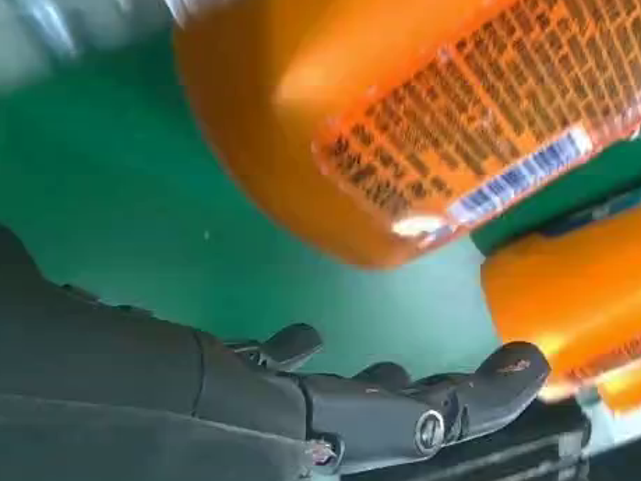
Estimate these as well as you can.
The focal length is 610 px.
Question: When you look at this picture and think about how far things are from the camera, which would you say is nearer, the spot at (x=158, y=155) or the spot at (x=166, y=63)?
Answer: The spot at (x=166, y=63).

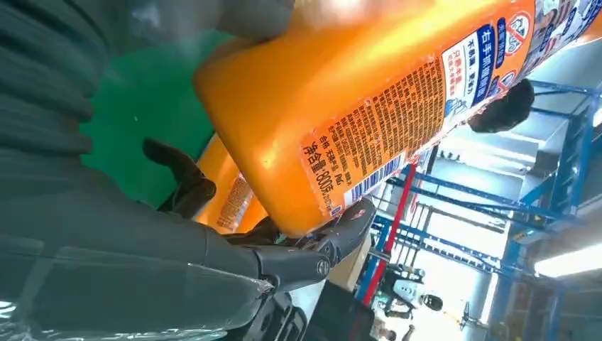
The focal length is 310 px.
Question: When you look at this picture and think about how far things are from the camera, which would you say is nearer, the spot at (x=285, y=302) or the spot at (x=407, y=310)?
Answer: The spot at (x=285, y=302).

